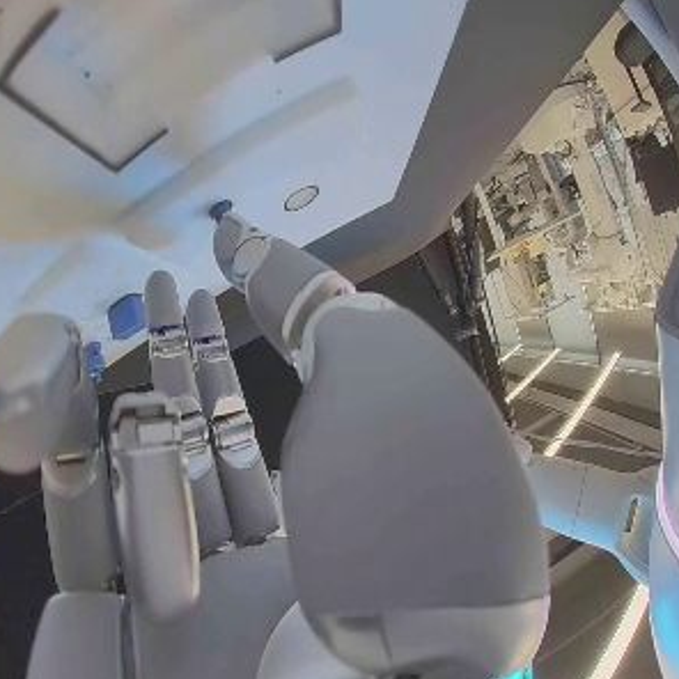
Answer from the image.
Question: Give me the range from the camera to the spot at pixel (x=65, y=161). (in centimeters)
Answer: ~6.6 centimeters

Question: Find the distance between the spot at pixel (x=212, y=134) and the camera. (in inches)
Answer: ~3.8 inches

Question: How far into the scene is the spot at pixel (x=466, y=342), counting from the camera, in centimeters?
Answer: ~75.1 centimeters

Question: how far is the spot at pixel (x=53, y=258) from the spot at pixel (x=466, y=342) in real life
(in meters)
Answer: ~0.789 meters

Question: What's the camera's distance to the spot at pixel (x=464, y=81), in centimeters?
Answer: ~15.0 centimeters

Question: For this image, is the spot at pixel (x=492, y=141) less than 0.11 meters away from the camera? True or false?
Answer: False

